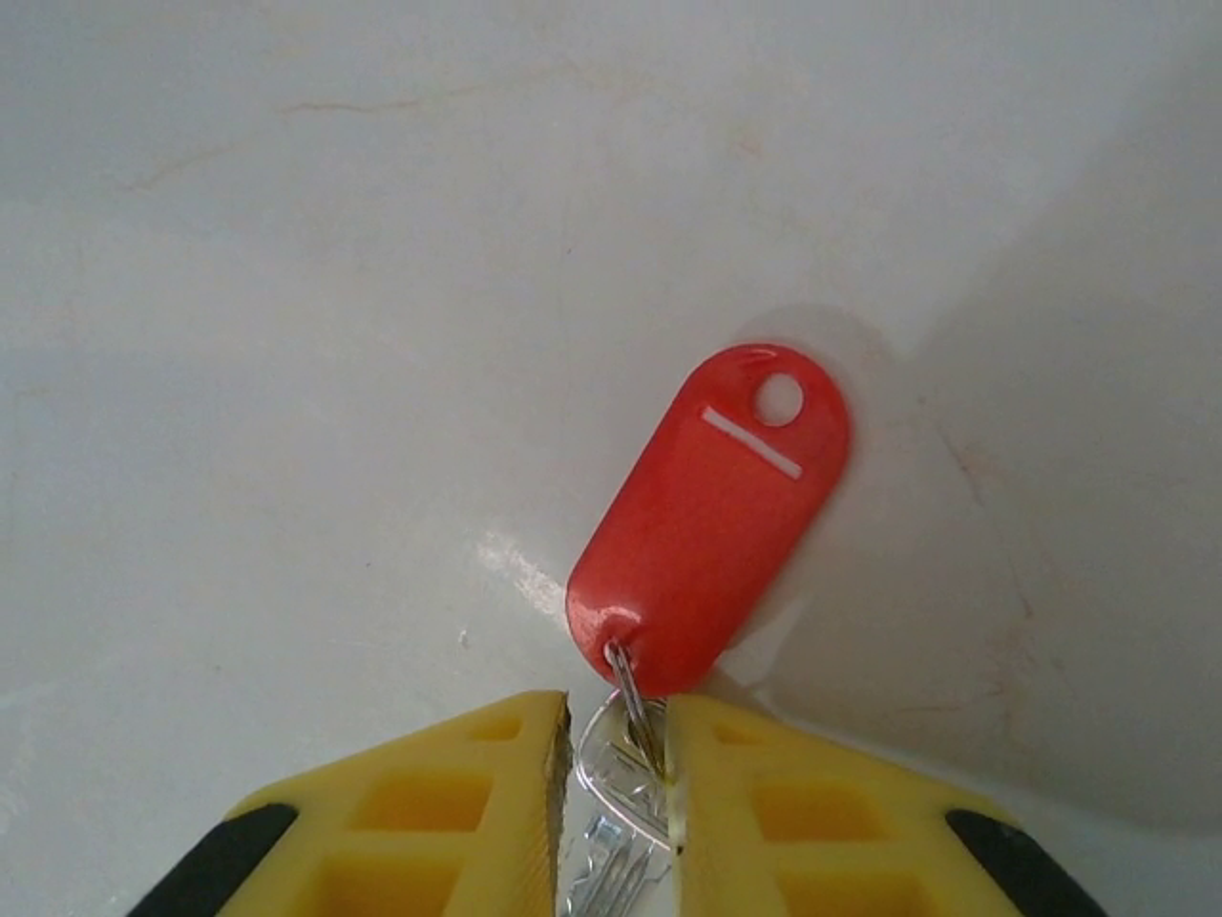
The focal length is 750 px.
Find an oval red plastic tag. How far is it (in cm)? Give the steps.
Location: (711, 518)
Opposite edges: (628, 654), (806, 356)
Apparent span = √((806 - 628)² + (654 - 356)²) = 347 px
True span ≈ 4.4 cm
Distance from the camera = focal length · true span / apparent span = 750 · 4.4 / 347 = 9.5 cm
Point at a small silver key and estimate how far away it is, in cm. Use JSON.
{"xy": [621, 788], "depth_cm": 10.2}
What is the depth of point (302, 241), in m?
0.125
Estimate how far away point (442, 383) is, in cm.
11.4
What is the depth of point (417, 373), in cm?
11.6
